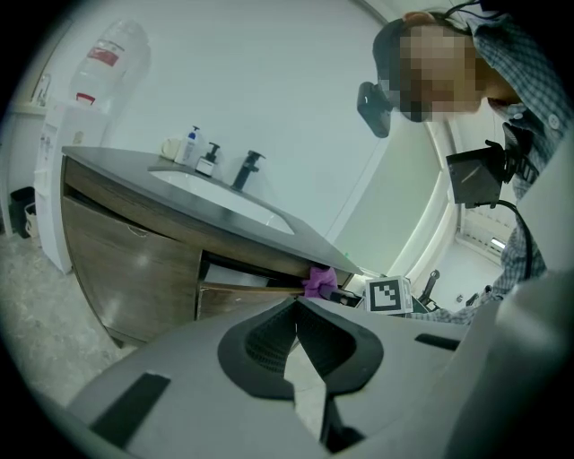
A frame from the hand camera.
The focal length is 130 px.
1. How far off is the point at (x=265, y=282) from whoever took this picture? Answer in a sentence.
The camera sees the point at (x=265, y=282) at a depth of 29.4 cm.
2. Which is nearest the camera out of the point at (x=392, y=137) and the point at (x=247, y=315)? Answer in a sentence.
From the camera's viewpoint, the closer of the point at (x=392, y=137) and the point at (x=247, y=315) is the point at (x=247, y=315).
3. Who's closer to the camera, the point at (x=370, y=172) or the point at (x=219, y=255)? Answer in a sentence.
Of the point at (x=370, y=172) and the point at (x=219, y=255), the one in front from the camera's view is the point at (x=219, y=255).
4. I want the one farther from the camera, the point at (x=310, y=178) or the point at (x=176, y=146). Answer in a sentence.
Of the point at (x=310, y=178) and the point at (x=176, y=146), the one sitting further away is the point at (x=310, y=178).
